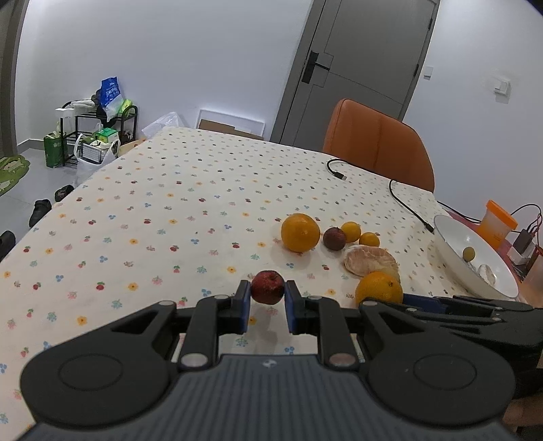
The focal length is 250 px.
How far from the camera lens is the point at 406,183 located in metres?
0.74

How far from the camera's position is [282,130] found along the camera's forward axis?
162.7cm

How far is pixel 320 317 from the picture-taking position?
87 mm

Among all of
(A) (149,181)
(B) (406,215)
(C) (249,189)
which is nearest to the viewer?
(A) (149,181)

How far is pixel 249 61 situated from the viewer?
1.38 meters

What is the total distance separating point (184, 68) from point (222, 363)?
1.79m

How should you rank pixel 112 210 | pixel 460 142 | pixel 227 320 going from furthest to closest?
pixel 460 142
pixel 112 210
pixel 227 320

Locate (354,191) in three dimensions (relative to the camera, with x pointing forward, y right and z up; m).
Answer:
(0.430, 0.152, 0.063)

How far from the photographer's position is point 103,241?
18.3cm

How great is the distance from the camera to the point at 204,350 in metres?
0.06

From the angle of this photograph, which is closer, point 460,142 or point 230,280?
point 230,280

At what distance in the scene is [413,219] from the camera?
40.3 centimetres

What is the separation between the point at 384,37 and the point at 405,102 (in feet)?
1.66

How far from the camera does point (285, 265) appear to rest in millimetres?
227

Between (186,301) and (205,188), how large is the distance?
0.548 feet

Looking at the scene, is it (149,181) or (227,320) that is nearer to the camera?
(227,320)

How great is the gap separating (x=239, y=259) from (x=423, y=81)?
1.87 metres

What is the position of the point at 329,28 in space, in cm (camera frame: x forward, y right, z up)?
(122.8, 38.8, 128.0)

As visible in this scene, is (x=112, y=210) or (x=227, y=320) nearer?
(x=227, y=320)

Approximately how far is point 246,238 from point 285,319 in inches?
3.66

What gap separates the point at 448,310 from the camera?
0.521 feet

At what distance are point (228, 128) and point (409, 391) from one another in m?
1.70

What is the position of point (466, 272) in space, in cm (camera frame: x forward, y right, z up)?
(25.4, 26.0, -6.0)
